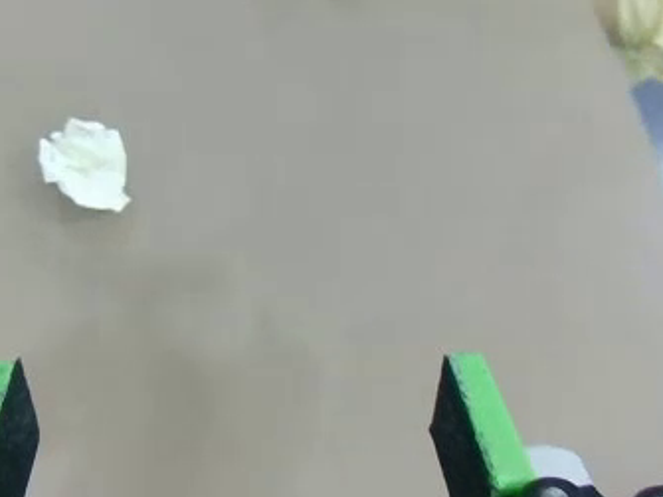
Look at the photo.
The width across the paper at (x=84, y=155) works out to 5 cm.
